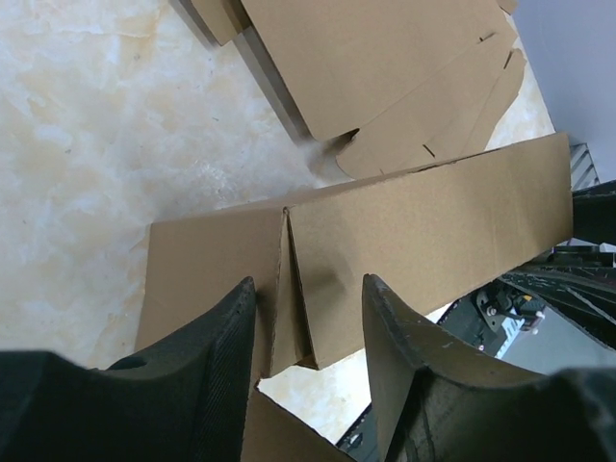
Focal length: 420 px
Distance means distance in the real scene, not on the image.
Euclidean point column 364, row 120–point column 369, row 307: 0.368m
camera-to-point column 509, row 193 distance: 0.205m
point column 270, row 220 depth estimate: 0.148m
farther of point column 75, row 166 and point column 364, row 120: point column 364, row 120
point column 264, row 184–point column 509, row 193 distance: 0.262m
